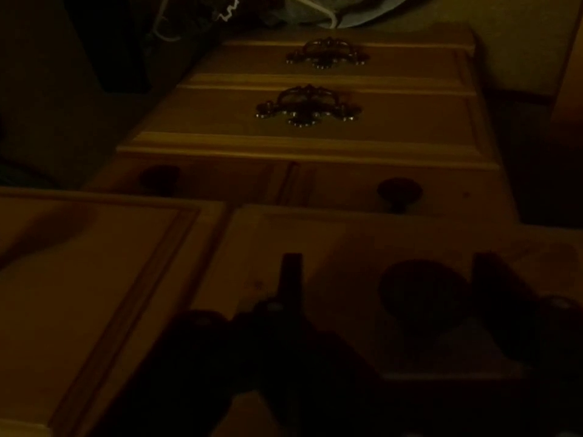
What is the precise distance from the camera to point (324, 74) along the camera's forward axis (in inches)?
20.84

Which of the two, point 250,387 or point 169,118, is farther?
point 169,118

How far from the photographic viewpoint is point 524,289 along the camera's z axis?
12.9cm

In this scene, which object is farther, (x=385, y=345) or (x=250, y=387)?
(x=385, y=345)

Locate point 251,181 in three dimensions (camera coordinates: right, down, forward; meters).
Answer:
(-0.034, -0.032, 0.379)

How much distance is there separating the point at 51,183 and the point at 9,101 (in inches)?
7.71

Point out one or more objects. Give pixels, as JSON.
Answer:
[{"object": "knob", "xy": [424, 294]}]

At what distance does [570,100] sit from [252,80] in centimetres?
33.2

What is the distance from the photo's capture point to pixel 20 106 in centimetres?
90.7

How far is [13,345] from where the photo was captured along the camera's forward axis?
16.7cm

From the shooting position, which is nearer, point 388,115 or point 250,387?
point 250,387

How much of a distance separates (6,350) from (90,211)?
0.261ft

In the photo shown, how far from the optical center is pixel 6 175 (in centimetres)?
101.4

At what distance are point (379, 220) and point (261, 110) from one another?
28.1cm

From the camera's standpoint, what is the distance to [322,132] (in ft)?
1.385

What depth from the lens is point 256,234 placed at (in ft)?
0.684

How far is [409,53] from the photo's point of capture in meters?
0.578

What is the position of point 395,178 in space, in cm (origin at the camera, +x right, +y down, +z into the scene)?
(7.9, -3.0, 33.3)
